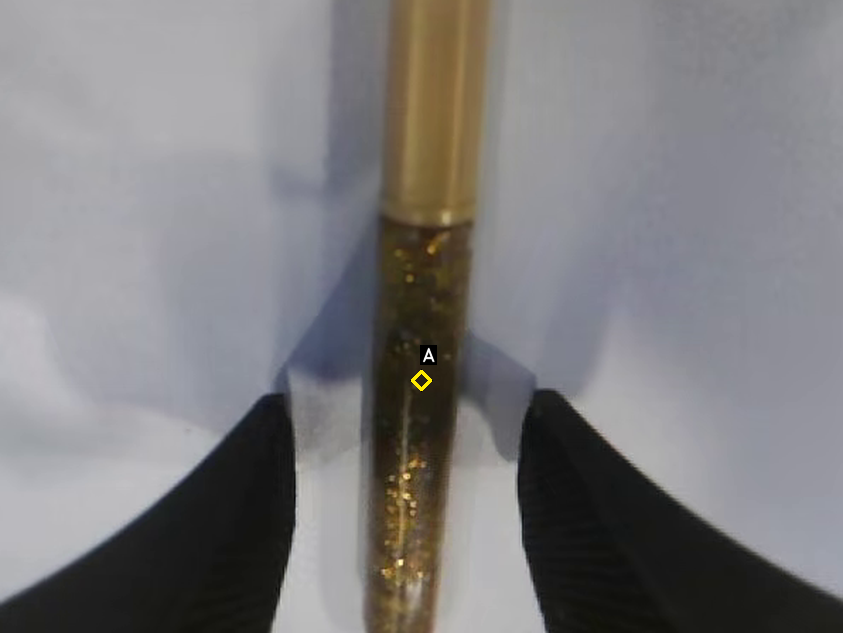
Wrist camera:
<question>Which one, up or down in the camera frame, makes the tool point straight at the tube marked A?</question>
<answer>up</answer>
